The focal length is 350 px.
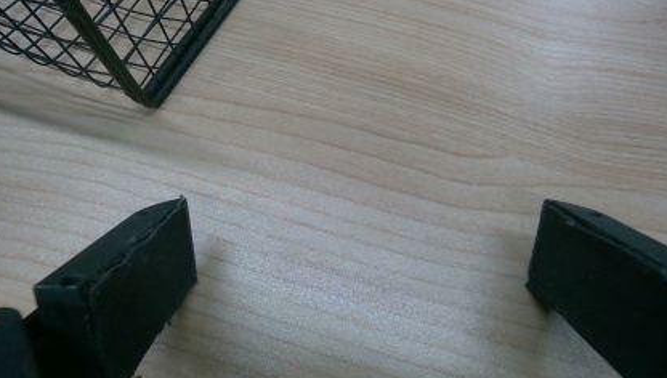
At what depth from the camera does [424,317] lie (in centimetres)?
9.2

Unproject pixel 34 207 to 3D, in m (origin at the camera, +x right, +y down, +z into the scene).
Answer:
(-0.092, 0.006, 0.106)

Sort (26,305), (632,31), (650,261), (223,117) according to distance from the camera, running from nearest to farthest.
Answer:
(650,261)
(26,305)
(223,117)
(632,31)

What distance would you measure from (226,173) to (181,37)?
6.7cm

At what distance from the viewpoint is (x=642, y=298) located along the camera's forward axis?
0.061 meters

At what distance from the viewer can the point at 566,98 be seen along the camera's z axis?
0.412 ft

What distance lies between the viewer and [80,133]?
0.118 meters

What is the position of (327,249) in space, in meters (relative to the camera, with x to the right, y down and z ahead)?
(-0.002, 0.017, 0.100)

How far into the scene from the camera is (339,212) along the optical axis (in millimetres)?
105

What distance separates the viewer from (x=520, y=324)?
92 millimetres

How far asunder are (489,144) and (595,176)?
0.034 metres

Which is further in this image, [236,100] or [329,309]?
[236,100]

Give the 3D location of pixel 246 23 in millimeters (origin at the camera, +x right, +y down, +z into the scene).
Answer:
(-36, -68, 143)

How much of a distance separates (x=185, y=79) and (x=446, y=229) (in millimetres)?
107

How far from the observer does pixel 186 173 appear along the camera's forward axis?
0.111 meters

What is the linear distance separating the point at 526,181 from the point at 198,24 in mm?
134

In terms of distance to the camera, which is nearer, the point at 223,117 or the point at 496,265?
the point at 496,265

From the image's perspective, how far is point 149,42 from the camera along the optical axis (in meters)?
0.137

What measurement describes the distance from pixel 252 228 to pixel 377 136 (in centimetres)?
5.1

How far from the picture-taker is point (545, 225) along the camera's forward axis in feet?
0.264

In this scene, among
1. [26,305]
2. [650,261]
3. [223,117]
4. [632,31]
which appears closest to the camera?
[650,261]

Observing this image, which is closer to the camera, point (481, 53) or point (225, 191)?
point (225, 191)
